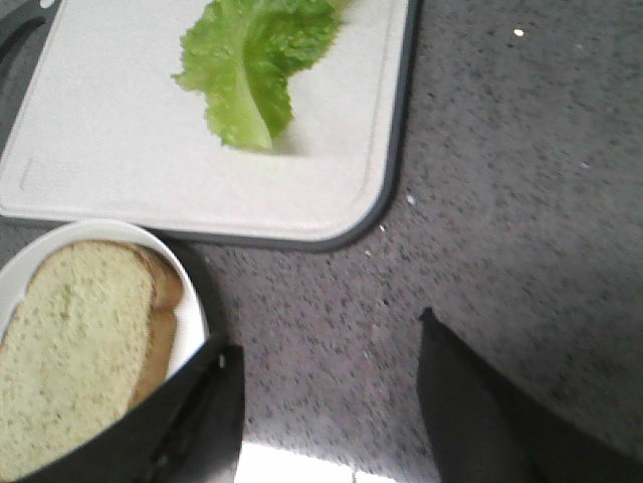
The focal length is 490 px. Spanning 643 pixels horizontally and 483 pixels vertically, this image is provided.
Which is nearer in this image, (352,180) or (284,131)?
(352,180)

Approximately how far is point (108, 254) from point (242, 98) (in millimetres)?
121

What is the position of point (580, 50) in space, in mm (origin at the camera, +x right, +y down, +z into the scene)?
(137, -93, 261)

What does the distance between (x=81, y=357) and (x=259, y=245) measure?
0.114 metres

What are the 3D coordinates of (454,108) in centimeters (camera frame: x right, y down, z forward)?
(7.5, -6.7, 27.4)

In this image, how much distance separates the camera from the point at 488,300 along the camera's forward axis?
0.233 meters

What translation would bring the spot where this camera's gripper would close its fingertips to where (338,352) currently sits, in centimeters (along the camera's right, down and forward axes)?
(0.7, 3.0, 13.3)

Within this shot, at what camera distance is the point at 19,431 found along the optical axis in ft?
0.881

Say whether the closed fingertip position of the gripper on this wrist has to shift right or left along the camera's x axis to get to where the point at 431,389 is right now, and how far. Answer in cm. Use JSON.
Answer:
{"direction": "right", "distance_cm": 2.1}

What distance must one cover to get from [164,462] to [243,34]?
29.0cm

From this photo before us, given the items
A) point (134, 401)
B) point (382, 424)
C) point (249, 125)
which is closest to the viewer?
point (382, 424)

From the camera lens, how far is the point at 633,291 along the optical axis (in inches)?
8.45

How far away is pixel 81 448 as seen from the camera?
2.81 inches

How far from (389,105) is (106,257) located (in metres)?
0.186

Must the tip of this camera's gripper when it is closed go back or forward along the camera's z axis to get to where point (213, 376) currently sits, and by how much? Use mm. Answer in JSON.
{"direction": "back", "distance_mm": 24}

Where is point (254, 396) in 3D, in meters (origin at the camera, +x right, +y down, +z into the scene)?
(-0.033, 0.086, 0.257)

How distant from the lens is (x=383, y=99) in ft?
0.928

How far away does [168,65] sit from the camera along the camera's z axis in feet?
1.169

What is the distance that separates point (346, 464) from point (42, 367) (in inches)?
6.91

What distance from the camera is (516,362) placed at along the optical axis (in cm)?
22.1

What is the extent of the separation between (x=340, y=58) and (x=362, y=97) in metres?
0.034

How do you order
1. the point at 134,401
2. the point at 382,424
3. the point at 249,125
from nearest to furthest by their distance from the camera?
the point at 382,424 → the point at 134,401 → the point at 249,125

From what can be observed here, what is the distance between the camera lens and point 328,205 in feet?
0.893

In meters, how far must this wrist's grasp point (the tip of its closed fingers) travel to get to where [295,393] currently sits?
0.143

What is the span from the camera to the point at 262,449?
246mm

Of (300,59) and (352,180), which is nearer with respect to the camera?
(352,180)
